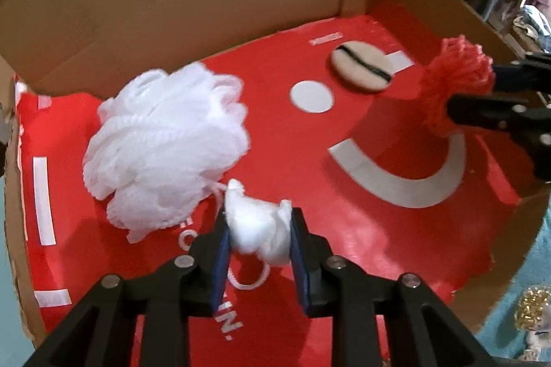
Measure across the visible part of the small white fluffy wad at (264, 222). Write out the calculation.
Physical size: about 2.8 cm
Endpoints: (226, 221), (290, 224)
Size in pixels = sqrt((290 - 226)^2 + (224 - 221)^2) = 64 px
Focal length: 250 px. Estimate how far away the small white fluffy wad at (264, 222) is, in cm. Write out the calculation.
Depth = focal length * physical size / size in pixels = 250 * 2.8 / 64 = 10.9 cm
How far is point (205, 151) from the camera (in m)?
0.101
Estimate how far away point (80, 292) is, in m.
0.096
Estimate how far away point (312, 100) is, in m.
0.178
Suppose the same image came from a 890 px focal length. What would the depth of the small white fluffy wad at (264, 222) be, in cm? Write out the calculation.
Depth = focal length * physical size / size in pixels = 890 * 2.8 / 64 = 38.9 cm
